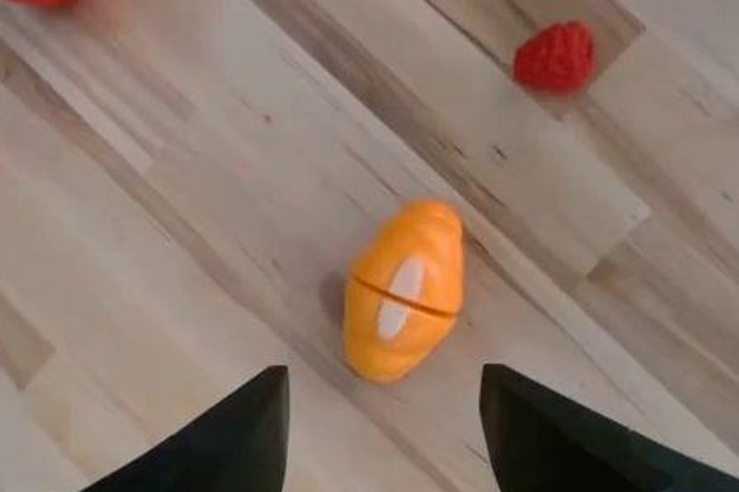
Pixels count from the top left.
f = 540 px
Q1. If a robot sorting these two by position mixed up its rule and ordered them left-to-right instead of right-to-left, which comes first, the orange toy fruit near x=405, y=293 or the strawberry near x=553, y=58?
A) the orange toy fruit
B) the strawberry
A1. A

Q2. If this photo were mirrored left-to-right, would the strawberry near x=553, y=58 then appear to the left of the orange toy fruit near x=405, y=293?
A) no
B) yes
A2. B

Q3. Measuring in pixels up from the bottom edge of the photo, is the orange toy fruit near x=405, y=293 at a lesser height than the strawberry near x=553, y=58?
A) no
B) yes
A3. B

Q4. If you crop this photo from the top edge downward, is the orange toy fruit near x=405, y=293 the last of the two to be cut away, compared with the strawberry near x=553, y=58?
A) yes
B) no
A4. A

